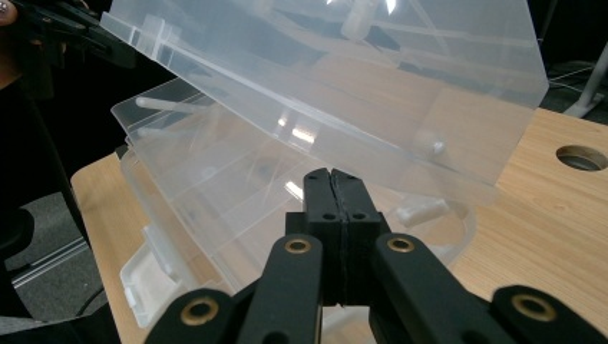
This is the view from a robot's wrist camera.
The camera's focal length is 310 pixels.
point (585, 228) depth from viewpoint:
30.7 centimetres
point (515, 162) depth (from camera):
38.8 centimetres
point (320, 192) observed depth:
9.5 centimetres
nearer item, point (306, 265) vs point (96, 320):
Point (306, 265)
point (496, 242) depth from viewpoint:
31.0 centimetres
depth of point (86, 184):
49.5 centimetres
